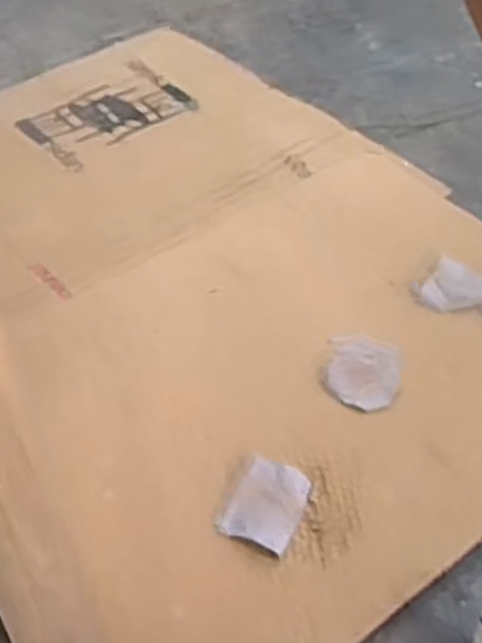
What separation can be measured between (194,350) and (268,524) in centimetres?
32.7

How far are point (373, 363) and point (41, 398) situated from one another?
0.49 m

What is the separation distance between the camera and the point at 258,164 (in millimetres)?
1621

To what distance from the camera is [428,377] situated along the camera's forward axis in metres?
1.24

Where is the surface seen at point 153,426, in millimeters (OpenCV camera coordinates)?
(-122, 147, 1167)

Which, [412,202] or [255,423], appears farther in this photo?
[412,202]

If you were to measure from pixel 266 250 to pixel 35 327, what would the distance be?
0.41 metres

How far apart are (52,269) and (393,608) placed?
2.642 ft

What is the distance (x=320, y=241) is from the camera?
1463 millimetres

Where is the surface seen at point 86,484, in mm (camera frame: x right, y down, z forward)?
(-203, 214, 1102)

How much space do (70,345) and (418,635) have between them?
67.0 cm

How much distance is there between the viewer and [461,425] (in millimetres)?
1175

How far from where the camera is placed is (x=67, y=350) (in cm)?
129.0

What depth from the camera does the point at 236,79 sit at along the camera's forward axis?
5.956 feet

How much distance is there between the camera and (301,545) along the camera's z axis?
3.414ft

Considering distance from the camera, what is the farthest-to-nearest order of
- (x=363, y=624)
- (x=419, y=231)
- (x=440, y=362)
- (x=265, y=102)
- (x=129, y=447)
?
(x=265, y=102), (x=419, y=231), (x=440, y=362), (x=129, y=447), (x=363, y=624)

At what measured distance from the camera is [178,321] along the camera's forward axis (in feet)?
4.36

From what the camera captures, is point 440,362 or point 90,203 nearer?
point 440,362

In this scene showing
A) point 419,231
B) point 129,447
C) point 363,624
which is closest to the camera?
point 363,624

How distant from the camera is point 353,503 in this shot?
1086 mm

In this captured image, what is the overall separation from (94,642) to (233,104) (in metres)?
1.52

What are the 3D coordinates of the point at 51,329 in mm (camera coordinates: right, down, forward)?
(-299, 14, 1335)

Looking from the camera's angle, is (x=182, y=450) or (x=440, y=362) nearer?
(x=182, y=450)
